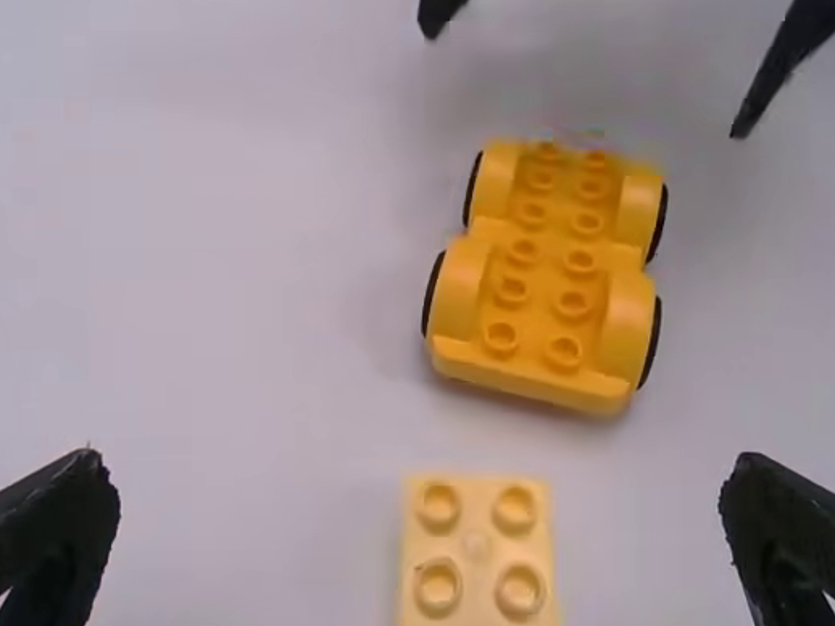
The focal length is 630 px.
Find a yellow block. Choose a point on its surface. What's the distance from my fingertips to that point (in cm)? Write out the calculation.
Where the fingertips would meet: pixel (415, 488), depth ≈ 9.5 cm
Yellow block: pixel (479, 539), depth ≈ 12.9 cm
Ahead = object depth - fingertip depth = 12.9 - 9.5 = 3.4 cm
Right of the fingertips ≈ 1.3 cm
Down from the fingertips ≈ 2.3 cm
Total distance = √(ahead² + right² + down²) = √(3.4² + 1.3² + 2.3²) = 4.3 cm
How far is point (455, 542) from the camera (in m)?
0.13
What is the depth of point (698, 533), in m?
0.15
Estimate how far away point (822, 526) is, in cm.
7.2
